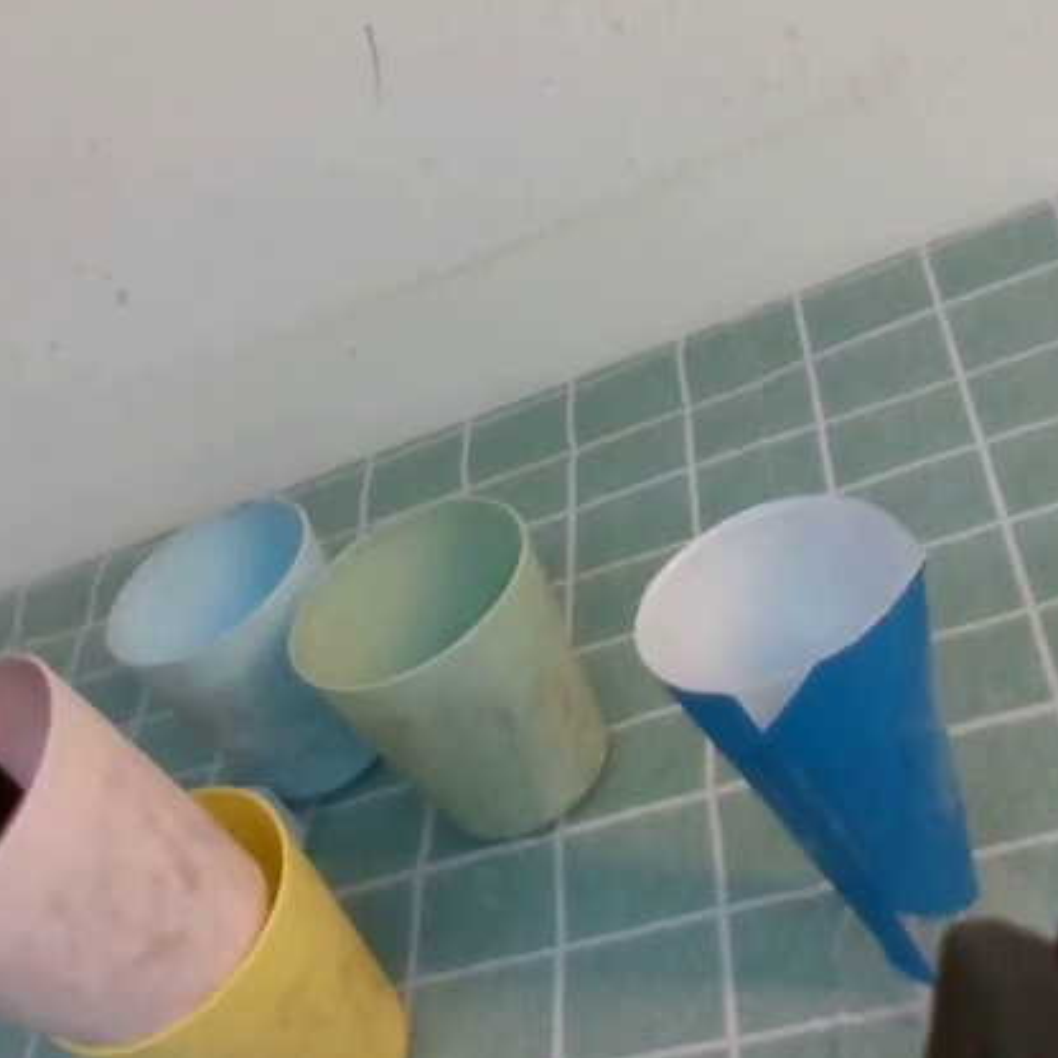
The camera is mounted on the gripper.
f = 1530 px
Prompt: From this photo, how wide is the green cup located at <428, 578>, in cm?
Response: The green cup located at <428, 578>: about 6.8 centimeters.

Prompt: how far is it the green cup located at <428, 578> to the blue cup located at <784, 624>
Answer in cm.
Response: approx 17.0 centimeters

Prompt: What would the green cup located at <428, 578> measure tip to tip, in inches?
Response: around 4.1 inches

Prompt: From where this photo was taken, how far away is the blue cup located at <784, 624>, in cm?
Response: It's 34.0 centimeters away.

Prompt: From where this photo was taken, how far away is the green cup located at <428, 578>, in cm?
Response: 49.1 centimeters.

